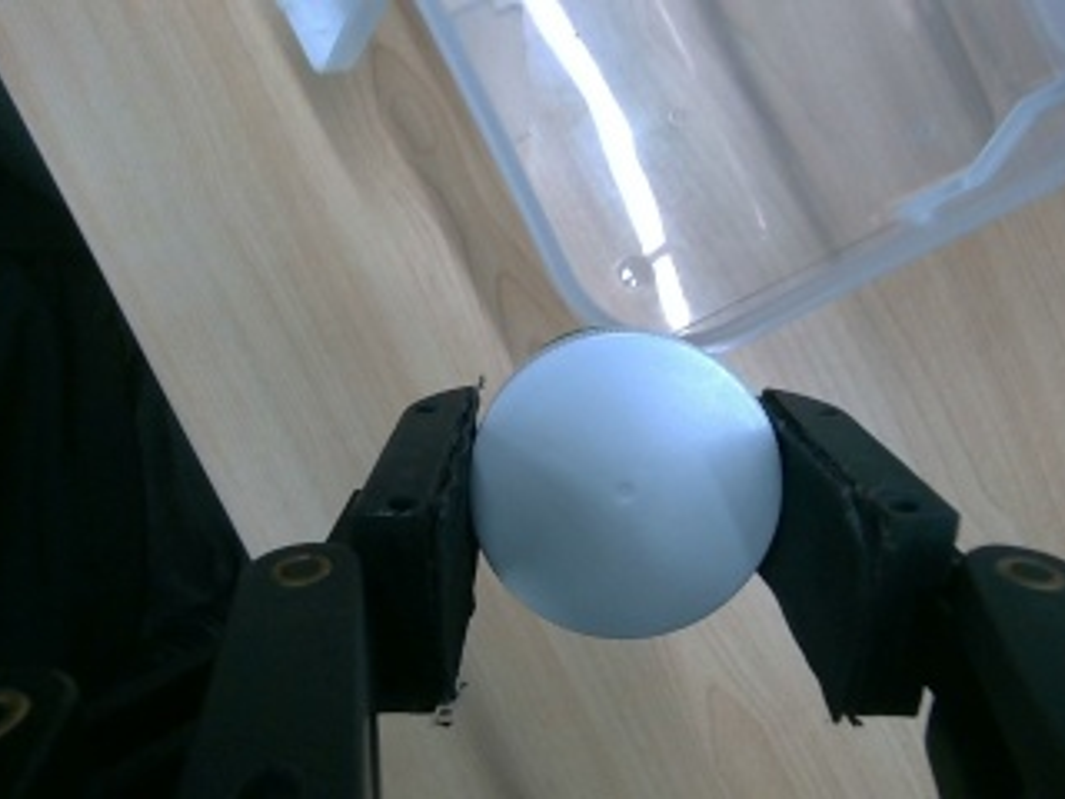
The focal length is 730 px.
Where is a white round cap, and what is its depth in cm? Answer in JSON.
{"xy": [627, 461], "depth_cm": 8.5}
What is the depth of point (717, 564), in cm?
8.6
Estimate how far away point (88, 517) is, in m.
0.332
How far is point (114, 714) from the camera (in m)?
0.061
